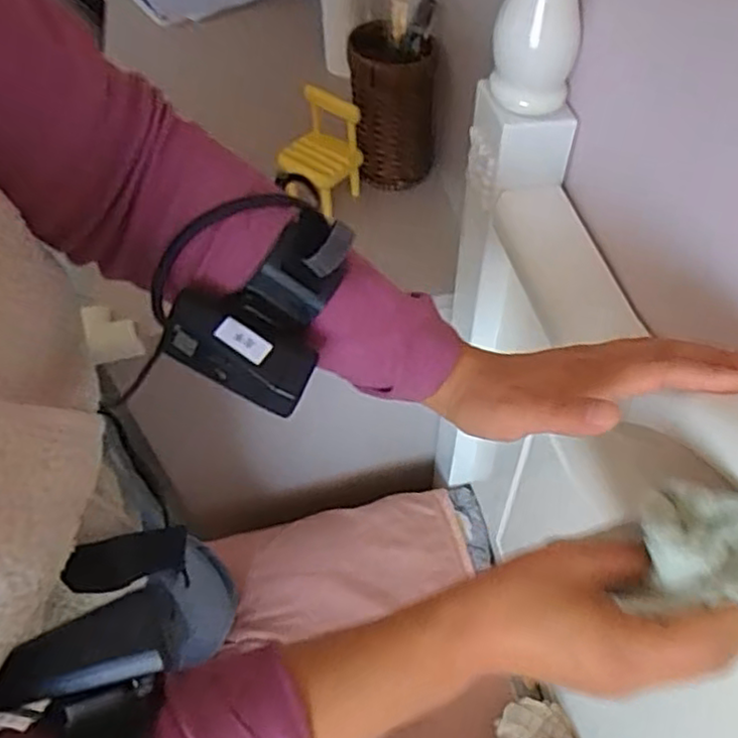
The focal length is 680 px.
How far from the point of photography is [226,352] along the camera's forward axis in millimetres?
331

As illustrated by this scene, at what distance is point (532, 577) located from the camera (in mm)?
286

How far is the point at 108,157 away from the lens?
12.44 inches

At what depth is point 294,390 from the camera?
13.10 inches

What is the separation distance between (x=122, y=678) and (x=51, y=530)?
65 mm

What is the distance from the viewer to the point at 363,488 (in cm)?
94.5

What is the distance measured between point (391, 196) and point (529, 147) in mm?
373

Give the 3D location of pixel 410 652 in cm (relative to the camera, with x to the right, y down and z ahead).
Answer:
(2.0, 12.3, 28.2)

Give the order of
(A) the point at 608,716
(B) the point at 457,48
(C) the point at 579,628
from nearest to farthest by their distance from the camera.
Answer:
(C) the point at 579,628 < (A) the point at 608,716 < (B) the point at 457,48

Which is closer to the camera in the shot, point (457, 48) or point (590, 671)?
point (590, 671)

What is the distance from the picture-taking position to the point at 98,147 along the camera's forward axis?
0.313 m

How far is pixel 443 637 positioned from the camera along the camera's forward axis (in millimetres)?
283

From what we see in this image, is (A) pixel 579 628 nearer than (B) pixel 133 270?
Yes

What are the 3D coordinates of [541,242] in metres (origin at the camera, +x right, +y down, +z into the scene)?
(0.149, -0.104, 0.559)

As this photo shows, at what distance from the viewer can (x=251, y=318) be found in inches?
13.31

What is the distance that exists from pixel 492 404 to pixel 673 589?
4.72 inches

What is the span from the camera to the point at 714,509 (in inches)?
10.64

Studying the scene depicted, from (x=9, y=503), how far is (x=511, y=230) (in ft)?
1.421

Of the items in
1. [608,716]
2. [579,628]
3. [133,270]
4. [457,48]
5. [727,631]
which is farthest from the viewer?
[457,48]

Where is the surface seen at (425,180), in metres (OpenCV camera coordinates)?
(0.078, -0.228, 0.854)

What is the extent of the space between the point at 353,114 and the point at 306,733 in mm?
655

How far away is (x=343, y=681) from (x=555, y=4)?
0.439m

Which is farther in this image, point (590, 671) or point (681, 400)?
point (681, 400)
